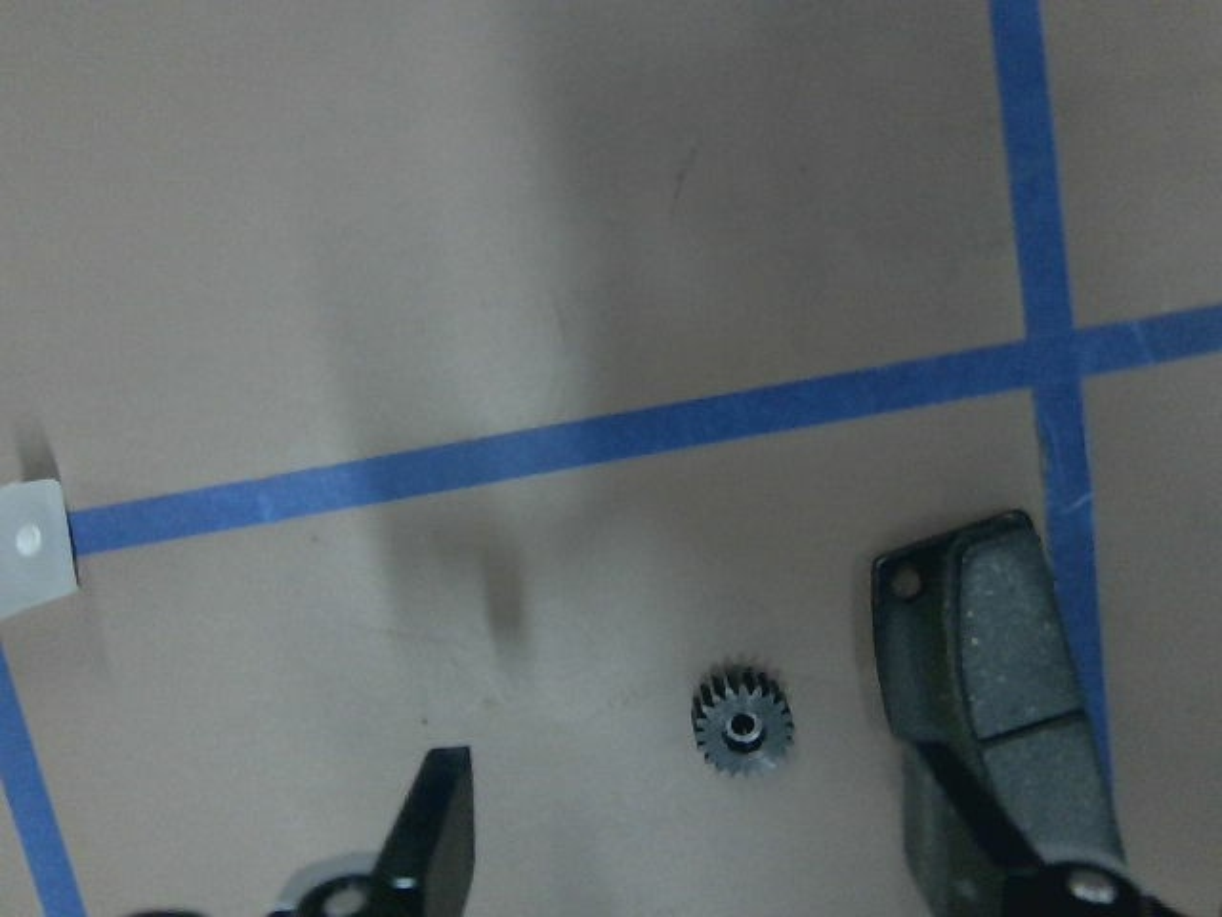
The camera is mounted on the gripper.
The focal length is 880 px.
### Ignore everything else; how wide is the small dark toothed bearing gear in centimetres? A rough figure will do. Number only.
2

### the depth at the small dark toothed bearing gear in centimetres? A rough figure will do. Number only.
20

